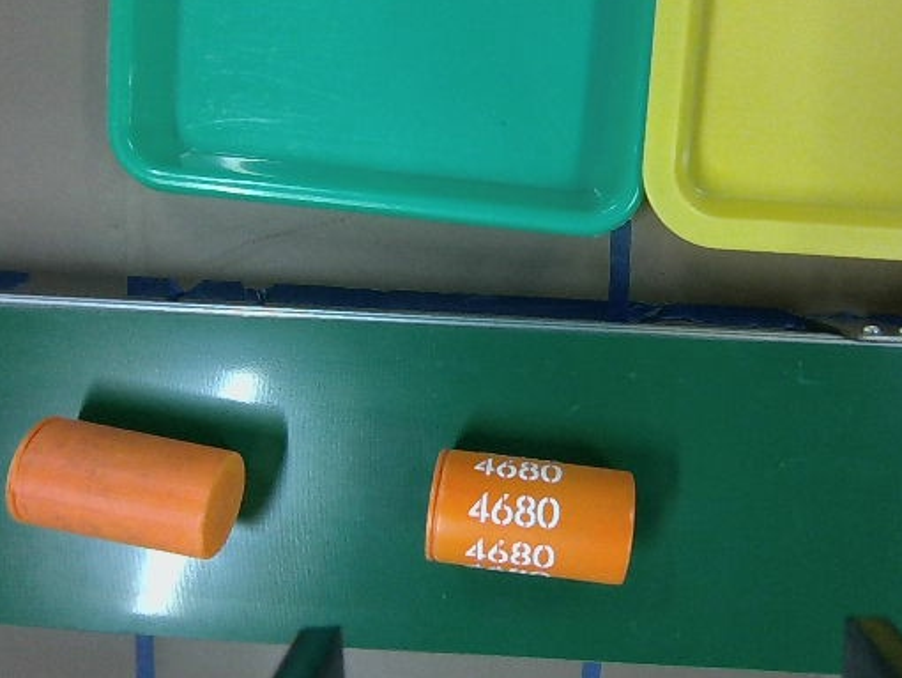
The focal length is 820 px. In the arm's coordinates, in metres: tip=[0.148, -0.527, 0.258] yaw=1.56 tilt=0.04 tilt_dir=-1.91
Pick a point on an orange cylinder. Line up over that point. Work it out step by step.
Orange cylinder: at (96, 480)
Spot straight below the gripper: (572, 436)
Offset right in the image ≈ -0.188 m
Offset up in the image ≈ -0.008 m
Image right, in the arm's axes = (cos(yaw), sin(yaw)) = (cos(1.56), sin(1.56)) = (0.011, 1.000)
Image up, in the arm's axes = (-sin(yaw), cos(yaw)) = (-1.000, 0.011)
Move = offset right × image right + offset up × image up = -0.188 × (0.011, 1.000) + (-0.008) × (-1.000, 0.011) = (0.006, -0.188) m
Target = tip + move = (0.148, -0.527) + (0.006, -0.188) = (0.154, -0.715) m
Length of the move = √(0.006² + (-0.188)²) = 0.188 m
Already lined up (within 0.02 m)? 0.188 ≥ 0.02, so no
